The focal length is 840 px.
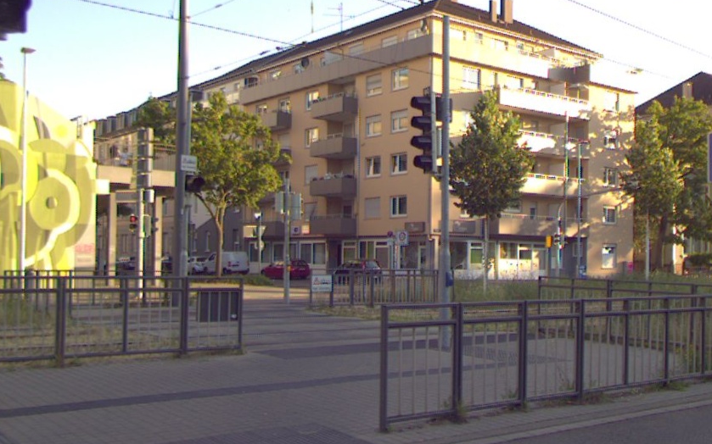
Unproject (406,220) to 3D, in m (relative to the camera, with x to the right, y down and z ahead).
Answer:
(3.32, -0.08, 54.73)

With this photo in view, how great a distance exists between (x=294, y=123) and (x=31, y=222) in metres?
32.4

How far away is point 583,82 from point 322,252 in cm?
2272

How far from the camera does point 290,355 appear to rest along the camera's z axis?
1013 cm

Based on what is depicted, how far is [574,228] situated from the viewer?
51.7m

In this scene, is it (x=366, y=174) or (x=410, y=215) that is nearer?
(x=410, y=215)

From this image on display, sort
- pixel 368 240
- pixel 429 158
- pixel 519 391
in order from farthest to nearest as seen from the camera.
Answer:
pixel 368 240 → pixel 429 158 → pixel 519 391

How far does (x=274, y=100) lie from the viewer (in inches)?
2701

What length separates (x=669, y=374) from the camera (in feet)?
31.0

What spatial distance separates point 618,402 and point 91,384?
4.92m

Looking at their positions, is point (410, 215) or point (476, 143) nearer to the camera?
point (476, 143)

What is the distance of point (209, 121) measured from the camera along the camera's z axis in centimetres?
4310

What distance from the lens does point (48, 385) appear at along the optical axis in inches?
309

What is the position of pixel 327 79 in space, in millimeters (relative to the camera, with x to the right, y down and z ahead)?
(-2087, -10256, 63164)

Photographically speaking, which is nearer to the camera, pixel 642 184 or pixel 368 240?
pixel 642 184

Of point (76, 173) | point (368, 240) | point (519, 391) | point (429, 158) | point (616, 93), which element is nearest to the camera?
point (519, 391)

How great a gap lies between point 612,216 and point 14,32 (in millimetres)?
61493

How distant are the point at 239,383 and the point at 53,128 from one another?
102 ft

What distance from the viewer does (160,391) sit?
766 cm

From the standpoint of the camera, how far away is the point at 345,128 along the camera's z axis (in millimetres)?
63048

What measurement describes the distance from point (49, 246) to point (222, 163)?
902 cm

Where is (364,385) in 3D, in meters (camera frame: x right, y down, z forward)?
(0.09, 1.55, 8.15)

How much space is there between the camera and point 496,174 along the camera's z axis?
1036 inches
